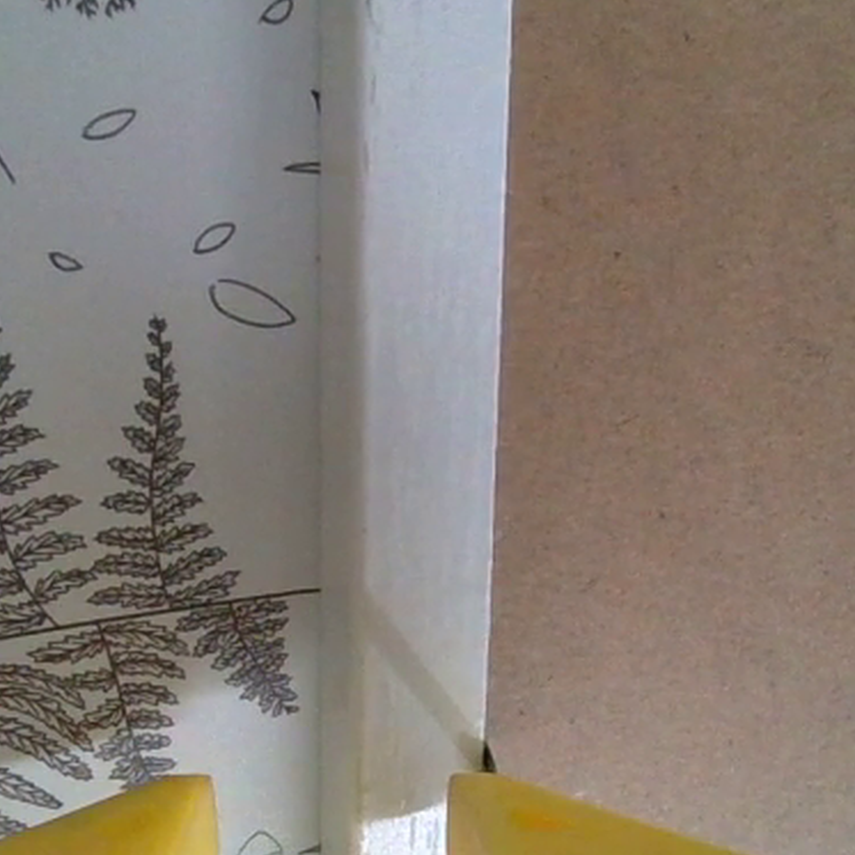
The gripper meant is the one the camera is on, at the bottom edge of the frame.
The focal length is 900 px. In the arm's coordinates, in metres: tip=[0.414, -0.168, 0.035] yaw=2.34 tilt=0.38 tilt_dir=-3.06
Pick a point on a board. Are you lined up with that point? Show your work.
Board: pixel (769, 397)
Going straight down, the gripper lands at: (298, 744)
Error right in the picture ~ 0.064 m
Error up in the picture ~ 0.041 m
Picture right, in the arm's axes = (cos(yaw), sin(yaw)) = (cos(2.34), sin(2.34)) = (-0.696, 0.718)
Picture up, in the arm's axes = (-sin(yaw), cos(yaw)) = (-0.718, -0.696)
Move = error right * picture right + error up * picture up = 0.064 * (-0.696, 0.718) + 0.041 * (-0.718, -0.696) = (-0.074, 0.017) m
Target = tip + move = (0.414, -0.168) + (-0.074, 0.017) = (0.340, -0.151) m
Length of the move = sqrt((-0.074)**2 + 0.017**2) = 0.076 m
Lined up (within 0.02 m)? 0.076 >= 0.02, so no
